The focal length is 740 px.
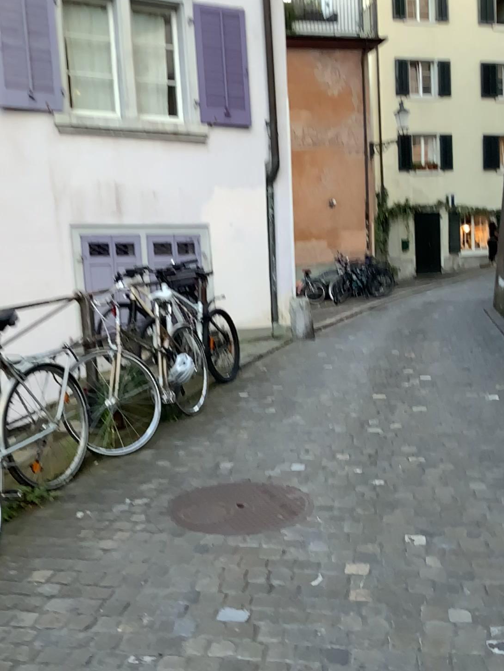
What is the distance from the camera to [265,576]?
287cm

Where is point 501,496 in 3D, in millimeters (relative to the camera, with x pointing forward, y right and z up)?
(3584, 1221, -790)

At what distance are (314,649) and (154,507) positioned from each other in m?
1.52

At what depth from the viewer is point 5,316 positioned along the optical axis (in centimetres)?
374

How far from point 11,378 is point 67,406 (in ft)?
1.69

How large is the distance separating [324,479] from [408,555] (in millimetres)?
1000

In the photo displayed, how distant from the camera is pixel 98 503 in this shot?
374 cm

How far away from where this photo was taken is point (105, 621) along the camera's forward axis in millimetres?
2566

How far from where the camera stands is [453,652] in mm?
2290

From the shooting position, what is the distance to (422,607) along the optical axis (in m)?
2.57

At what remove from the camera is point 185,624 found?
8.27 feet

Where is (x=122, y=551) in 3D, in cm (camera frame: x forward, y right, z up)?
(315, -56, -94)

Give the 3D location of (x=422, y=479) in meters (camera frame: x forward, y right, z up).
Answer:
(3.87, 0.90, -0.76)

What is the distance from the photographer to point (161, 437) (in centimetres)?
487

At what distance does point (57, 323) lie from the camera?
4223mm
